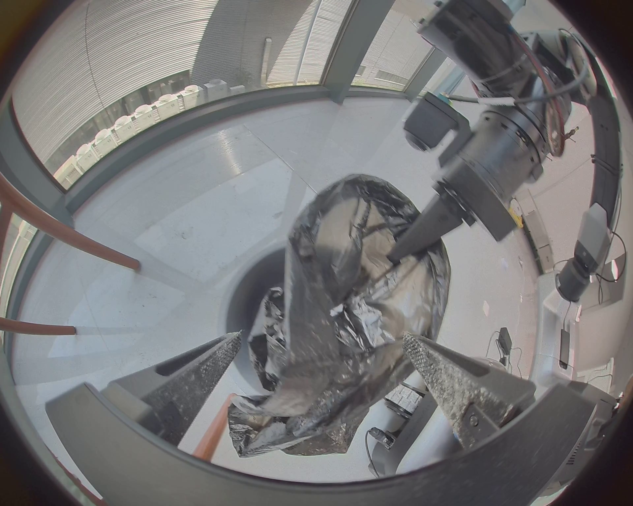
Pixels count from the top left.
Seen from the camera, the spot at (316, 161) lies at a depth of 59.5 cm.
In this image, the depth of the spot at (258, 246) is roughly 44.3 cm.
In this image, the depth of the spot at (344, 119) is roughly 76.5 cm.
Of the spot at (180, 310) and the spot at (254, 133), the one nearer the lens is the spot at (180, 310).
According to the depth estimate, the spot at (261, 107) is 58.5 cm from the camera.
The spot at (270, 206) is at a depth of 48.7 cm.
